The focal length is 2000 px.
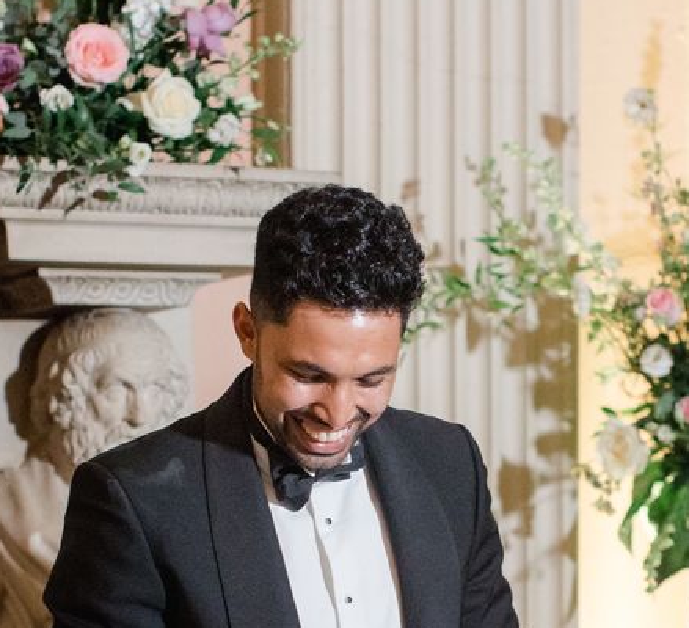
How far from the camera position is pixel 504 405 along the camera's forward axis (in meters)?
4.26

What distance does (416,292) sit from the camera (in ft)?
7.10

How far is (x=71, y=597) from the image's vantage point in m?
2.21

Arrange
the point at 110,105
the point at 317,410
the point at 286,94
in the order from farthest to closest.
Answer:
the point at 286,94 → the point at 110,105 → the point at 317,410

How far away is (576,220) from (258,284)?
202 cm

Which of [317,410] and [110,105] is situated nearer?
[317,410]

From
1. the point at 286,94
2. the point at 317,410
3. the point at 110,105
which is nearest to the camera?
the point at 317,410

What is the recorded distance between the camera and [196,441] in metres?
2.31

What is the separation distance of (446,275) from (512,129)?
37 centimetres

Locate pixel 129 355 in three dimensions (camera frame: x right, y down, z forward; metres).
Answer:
(-0.37, 0.07, 3.42)

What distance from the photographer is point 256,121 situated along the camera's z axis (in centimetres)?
402

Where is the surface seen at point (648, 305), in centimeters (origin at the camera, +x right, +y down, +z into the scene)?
(60, -2, 391)

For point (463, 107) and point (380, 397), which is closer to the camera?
point (380, 397)

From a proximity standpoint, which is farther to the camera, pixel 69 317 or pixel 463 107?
pixel 463 107

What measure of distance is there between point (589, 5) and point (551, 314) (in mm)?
789

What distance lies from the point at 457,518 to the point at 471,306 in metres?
1.84

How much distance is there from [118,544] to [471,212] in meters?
2.15

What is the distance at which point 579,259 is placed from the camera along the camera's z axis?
4.25 metres

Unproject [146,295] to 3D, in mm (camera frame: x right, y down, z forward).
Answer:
(-344, -32, 3498)

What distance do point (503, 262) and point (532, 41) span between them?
1.67 feet

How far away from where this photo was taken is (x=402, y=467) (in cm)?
239

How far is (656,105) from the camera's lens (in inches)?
176

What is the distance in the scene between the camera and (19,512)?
3538 millimetres
